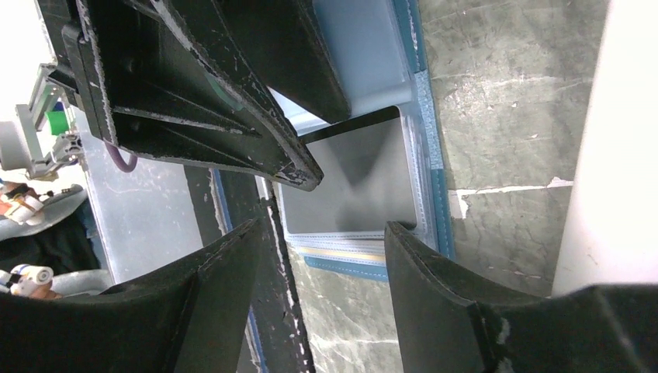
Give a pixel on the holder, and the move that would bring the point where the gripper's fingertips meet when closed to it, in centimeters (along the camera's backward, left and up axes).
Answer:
[431, 155], offset (-0.4, -5.0, 3.2)

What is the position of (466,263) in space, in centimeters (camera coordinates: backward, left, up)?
(-15.3, -6.0, -3.6)

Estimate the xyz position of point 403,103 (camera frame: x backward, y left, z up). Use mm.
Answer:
(-155, -32, 37)

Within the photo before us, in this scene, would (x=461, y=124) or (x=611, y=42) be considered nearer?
(x=611, y=42)

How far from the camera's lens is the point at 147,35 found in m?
0.106

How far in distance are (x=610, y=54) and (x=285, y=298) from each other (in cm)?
23.7

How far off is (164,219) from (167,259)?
0.053 meters

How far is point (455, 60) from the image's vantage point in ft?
0.453

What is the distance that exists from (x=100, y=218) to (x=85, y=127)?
0.166 m

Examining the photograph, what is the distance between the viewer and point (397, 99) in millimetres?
157

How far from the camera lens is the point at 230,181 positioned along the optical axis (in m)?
0.274

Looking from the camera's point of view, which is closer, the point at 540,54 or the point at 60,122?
the point at 540,54

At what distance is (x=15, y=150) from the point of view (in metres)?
0.731

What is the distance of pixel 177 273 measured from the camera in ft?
0.279

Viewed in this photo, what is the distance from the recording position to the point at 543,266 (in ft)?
0.432

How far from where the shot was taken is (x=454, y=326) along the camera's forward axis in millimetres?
64

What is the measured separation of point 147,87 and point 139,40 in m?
0.019

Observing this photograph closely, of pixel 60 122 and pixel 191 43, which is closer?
pixel 191 43
